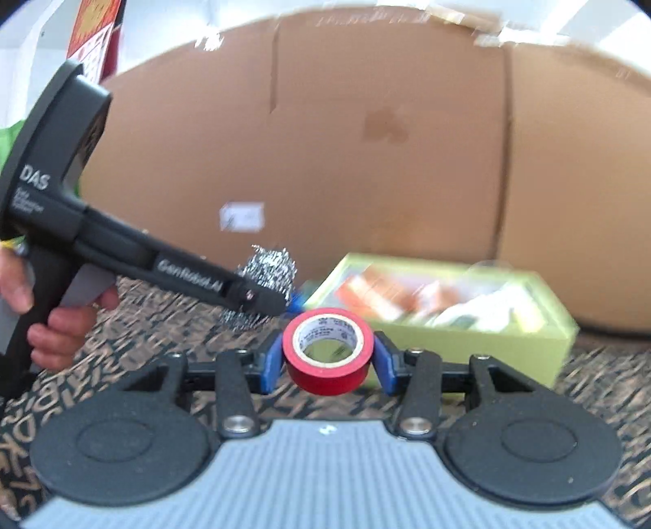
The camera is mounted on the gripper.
pixel <341, 269> range from camera	397mm
distance camera to pixel <487, 47>	293mm
which farther pixel <331, 195> vs pixel <487, 189>	pixel <331, 195>
distance between pixel <477, 184> and pixel <487, 189>	15mm
pixel <434, 368> range from camera	83mm
distance pixel <331, 195> to pixel <434, 368>	378mm
spatial distance pixel <341, 269> to pixel <289, 110>	248mm
pixel <289, 110> z distance from camera	409mm
